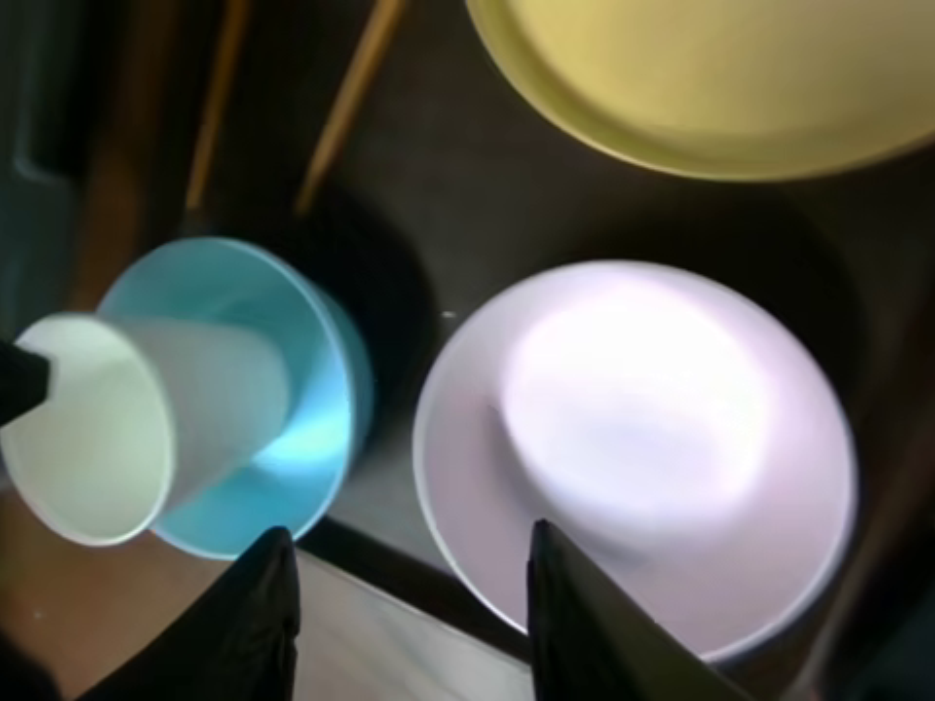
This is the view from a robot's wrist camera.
Input: Operator check: the white cup @ <164, 407> left or right of TCP?
Output: Left, no doubt.
Input: Tell me the sideways offset of the light-blue bowl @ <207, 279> relative to the end effector. In millimetres, please. Roughly is fine.
Output: It's 78 millimetres to the left.
Input: Up or down from the gripper's aim in the wrist cam: how far to the round pale-yellow plate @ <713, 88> (millimetres)? Roughly is fine.
Output: It's 63 millimetres up.
Input: Is the round pale-yellow plate leftward or rightward of the gripper?
Output: Right, I think.
